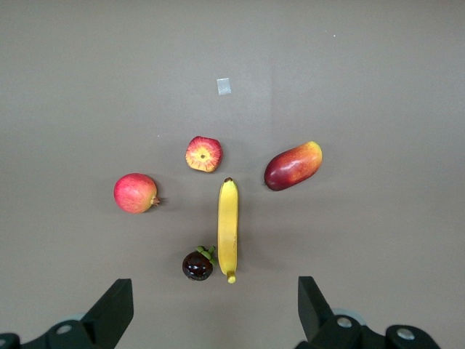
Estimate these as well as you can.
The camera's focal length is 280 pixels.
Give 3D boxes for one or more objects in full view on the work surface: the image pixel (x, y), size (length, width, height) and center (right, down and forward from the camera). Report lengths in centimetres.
- red apple: [136, 193], [7.3, 7.0, 6.8], [-18.1, 3.3, 54.8] cm
- yellow banana: [228, 204], [17.9, 3.6, 7.7], [-0.9, 9.7, 54.6] cm

